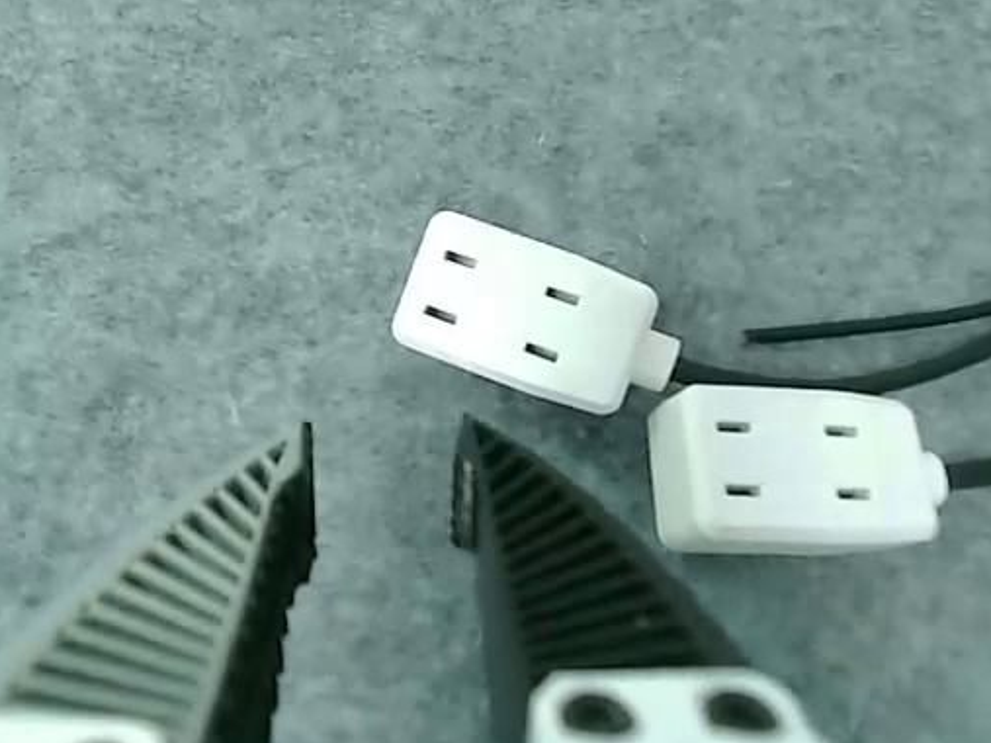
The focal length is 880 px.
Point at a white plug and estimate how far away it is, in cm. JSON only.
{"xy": [501, 305], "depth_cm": 17.7}
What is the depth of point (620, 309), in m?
0.174
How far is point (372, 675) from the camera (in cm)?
16.9
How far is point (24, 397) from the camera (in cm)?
19.3
